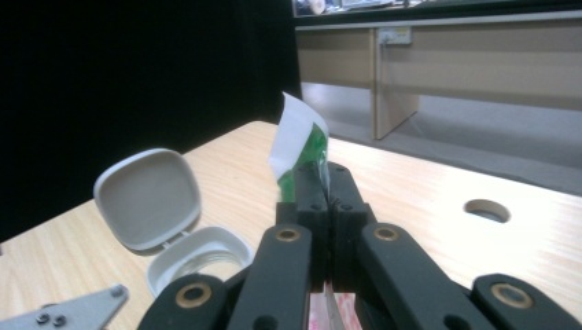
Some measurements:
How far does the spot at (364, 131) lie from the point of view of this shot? ~2.06 m
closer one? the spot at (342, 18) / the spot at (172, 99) the spot at (172, 99)
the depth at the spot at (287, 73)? ~1.42 m
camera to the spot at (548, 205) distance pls ~0.36 m
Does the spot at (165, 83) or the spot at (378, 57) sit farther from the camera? the spot at (378, 57)
